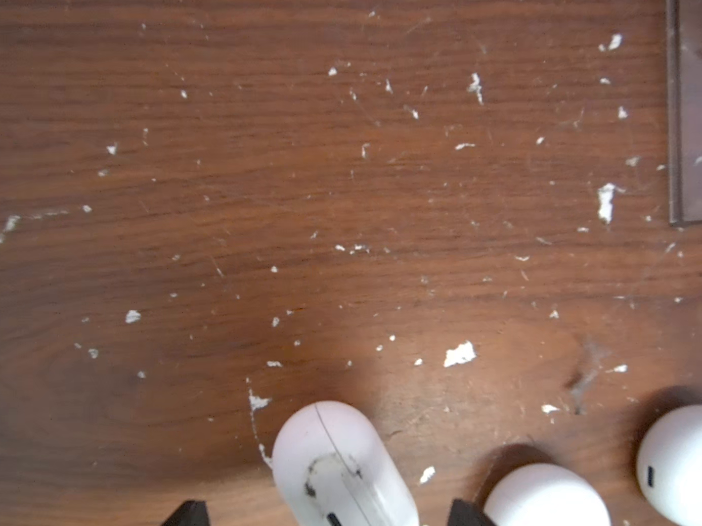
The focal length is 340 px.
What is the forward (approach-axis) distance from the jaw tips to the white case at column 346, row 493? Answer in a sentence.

Along where the gripper points, the separation between its tips and the white case at column 346, row 493 is 0.9 centimetres.

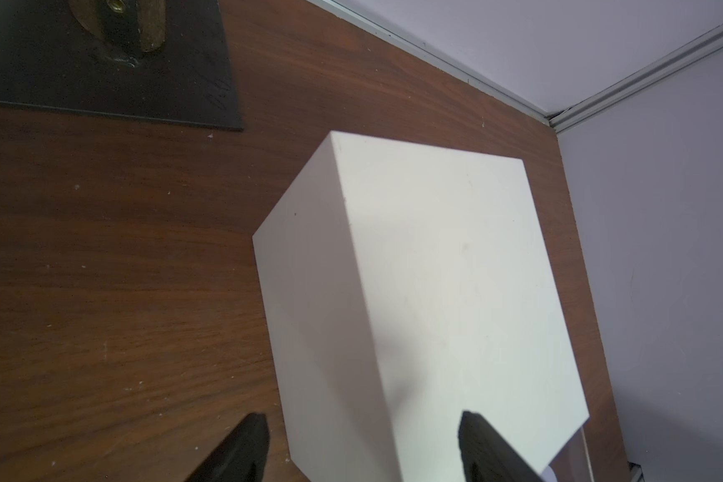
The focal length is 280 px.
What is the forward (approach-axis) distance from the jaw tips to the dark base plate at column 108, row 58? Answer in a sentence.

Along where the gripper points, the separation between its tips and the dark base plate at column 108, row 58 is 17.0 centimetres.

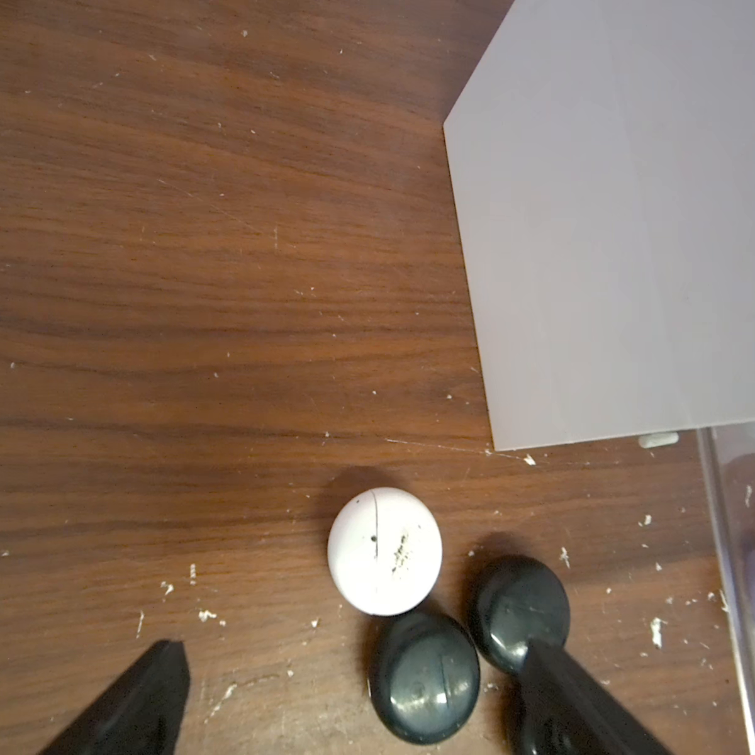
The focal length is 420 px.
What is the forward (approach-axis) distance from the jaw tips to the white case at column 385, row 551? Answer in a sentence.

Along where the gripper points, the separation between its tips and the white case at column 385, row 551 is 6.6 centimetres.

